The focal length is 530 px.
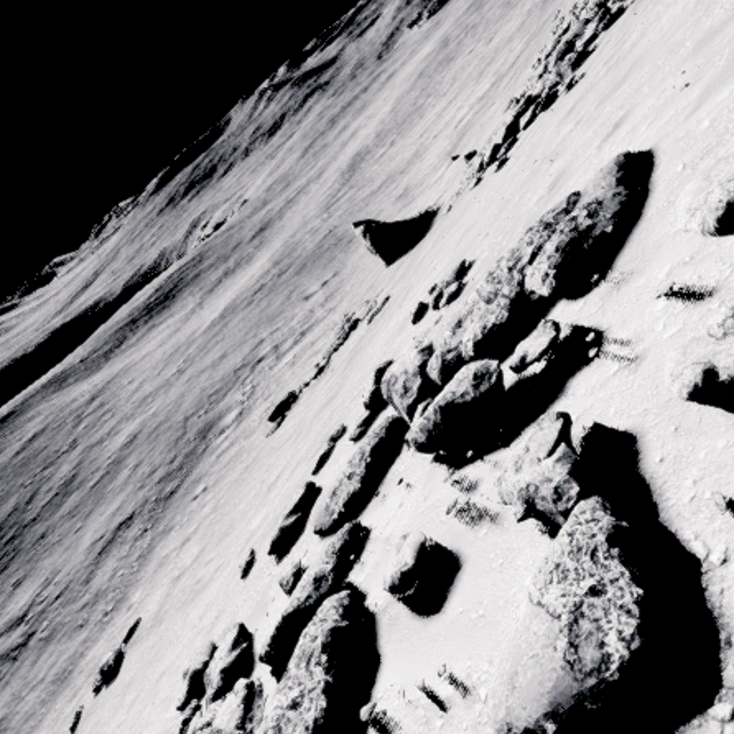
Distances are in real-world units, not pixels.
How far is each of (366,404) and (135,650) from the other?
388 inches

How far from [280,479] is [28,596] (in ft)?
65.2

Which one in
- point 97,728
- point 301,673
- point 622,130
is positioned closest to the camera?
point 301,673

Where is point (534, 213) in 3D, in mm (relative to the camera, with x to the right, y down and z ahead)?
(2511, -2373, 8426)

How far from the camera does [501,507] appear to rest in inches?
150

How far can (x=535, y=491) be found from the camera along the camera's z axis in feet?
9.93

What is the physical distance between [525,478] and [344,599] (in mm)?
2235

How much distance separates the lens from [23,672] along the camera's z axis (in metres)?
19.4

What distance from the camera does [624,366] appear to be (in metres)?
3.63

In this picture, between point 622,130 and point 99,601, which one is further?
point 99,601

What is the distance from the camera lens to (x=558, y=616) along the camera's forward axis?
2.36m

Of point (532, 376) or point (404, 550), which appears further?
point (532, 376)

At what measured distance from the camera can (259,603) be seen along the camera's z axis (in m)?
7.96

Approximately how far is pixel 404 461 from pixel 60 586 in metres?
23.5

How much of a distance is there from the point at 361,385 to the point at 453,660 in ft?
28.7

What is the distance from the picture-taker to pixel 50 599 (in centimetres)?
2233

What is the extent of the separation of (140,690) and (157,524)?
31.8ft

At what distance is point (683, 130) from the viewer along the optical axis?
212 inches

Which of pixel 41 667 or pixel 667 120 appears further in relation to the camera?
pixel 41 667

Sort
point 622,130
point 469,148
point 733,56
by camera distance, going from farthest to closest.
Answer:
1. point 469,148
2. point 622,130
3. point 733,56

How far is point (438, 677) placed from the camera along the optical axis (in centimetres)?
320

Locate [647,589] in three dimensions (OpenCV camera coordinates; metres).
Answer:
(1.17, 0.94, 2.38)

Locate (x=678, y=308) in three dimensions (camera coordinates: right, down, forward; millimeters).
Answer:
(1916, -367, 3520)
